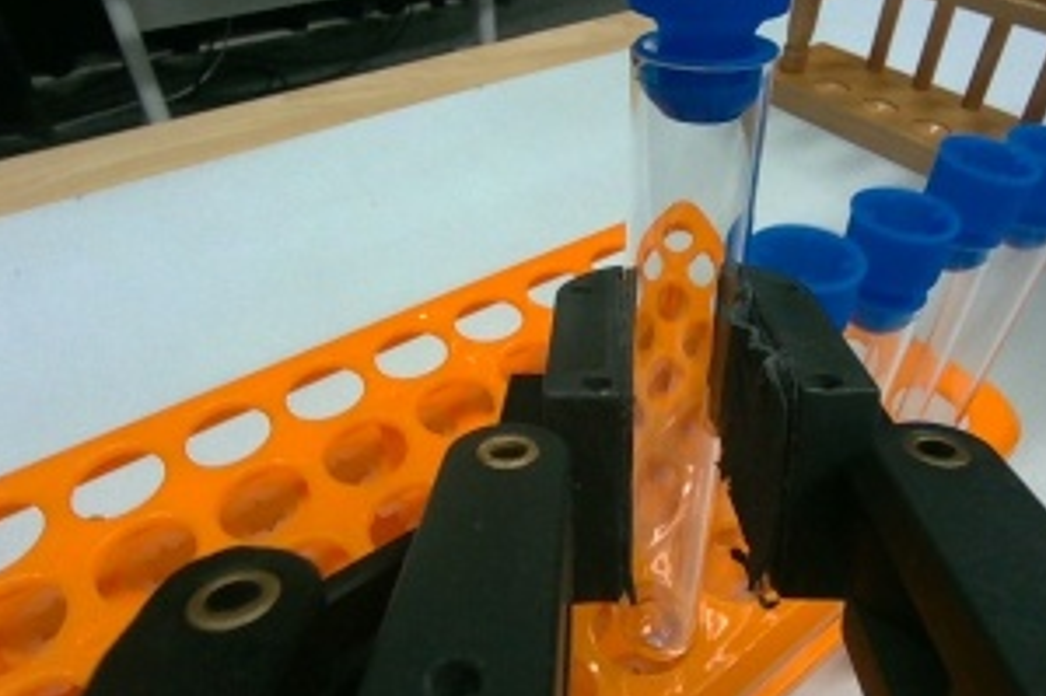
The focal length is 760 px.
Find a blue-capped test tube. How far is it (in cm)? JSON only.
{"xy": [984, 176], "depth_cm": 12.1}
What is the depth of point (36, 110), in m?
1.360
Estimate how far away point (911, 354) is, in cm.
14.7
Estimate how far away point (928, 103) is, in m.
0.391
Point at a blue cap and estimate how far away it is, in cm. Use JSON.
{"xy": [907, 222], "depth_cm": 11.9}
